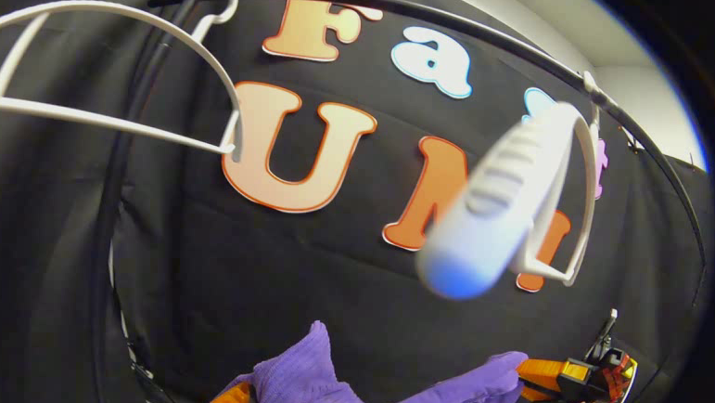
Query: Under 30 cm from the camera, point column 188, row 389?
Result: No.
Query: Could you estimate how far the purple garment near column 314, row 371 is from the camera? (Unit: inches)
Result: 4.2 in, roughly.
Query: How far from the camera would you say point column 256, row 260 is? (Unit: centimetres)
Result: It's 64.6 cm away.
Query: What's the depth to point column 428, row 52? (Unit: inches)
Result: Its depth is about 26.7 in.
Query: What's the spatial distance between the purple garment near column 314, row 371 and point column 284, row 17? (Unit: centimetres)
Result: It's about 78.4 cm.
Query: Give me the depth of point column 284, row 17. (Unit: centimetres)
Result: Looks like 59.0 cm.
